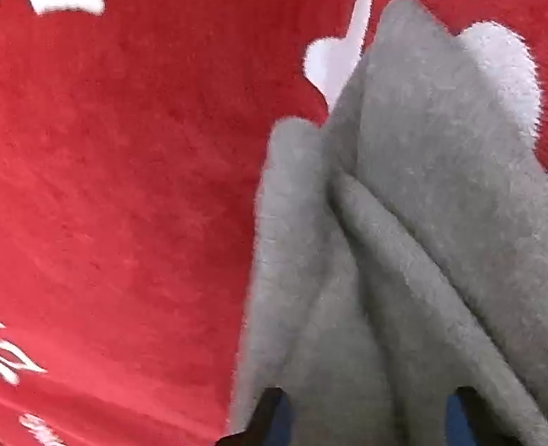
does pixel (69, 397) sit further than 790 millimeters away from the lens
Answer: No
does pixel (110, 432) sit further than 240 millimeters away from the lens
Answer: Yes
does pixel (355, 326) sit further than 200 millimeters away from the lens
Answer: No
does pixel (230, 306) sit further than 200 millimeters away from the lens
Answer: Yes
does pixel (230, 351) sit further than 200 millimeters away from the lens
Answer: Yes
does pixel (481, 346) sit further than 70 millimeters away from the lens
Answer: Yes
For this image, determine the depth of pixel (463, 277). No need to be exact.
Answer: 115 millimeters
